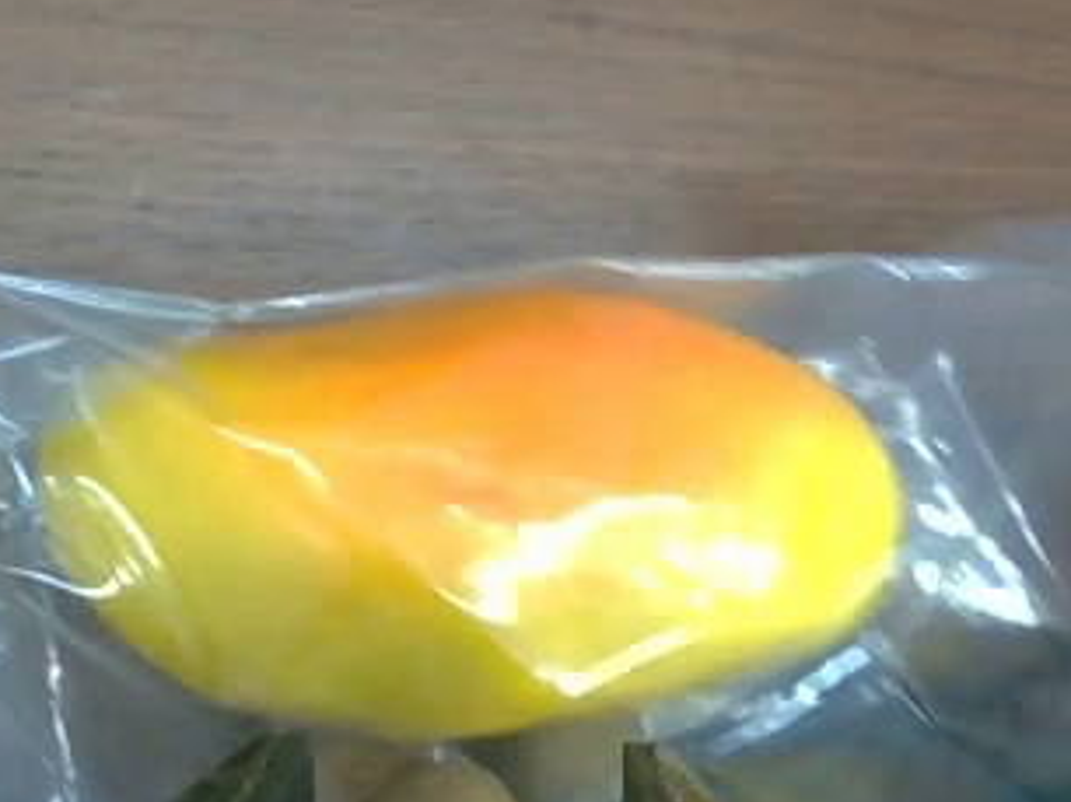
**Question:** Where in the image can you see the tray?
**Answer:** no tray visible

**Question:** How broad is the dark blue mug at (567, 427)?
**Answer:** no dark blue mug visible

